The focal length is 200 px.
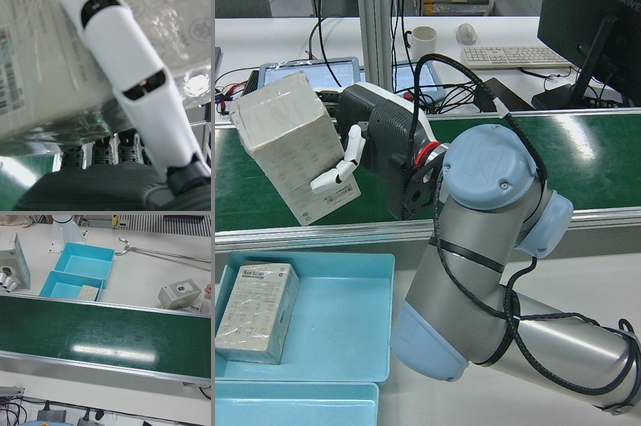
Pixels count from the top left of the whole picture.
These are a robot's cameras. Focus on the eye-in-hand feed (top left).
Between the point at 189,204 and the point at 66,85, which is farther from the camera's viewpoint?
the point at 66,85

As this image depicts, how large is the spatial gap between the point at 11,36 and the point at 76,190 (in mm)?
80

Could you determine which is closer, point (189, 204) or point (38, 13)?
point (189, 204)

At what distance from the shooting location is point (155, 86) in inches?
2.68

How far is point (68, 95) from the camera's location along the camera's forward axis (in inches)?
3.24

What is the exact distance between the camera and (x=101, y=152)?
7.30 inches

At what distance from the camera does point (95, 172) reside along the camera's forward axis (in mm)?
118

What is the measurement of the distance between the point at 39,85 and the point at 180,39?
6.3 centimetres

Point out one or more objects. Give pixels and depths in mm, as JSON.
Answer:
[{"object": "box", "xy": [28, 79], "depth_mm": 89}]

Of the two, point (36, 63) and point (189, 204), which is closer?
point (189, 204)

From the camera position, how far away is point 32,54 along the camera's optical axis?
0.09 m

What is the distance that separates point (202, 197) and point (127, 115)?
0.116ft

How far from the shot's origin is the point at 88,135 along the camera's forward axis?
0.13 m

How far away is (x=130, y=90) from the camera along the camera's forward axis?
68mm

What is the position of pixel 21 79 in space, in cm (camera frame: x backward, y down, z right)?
(-9.0, -1.1, -3.7)

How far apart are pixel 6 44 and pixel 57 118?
46 mm

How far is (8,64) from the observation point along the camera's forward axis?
94 millimetres

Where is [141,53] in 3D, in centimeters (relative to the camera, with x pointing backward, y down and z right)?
(-6.6, -1.7, 1.2)
